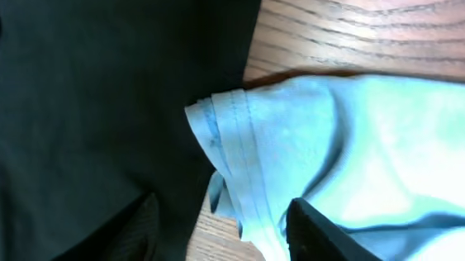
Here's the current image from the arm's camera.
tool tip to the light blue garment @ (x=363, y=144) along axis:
4.6 cm
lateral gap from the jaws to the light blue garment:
Right 7.3 cm
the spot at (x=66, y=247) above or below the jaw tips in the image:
Below
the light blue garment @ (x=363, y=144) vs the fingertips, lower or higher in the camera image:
Higher
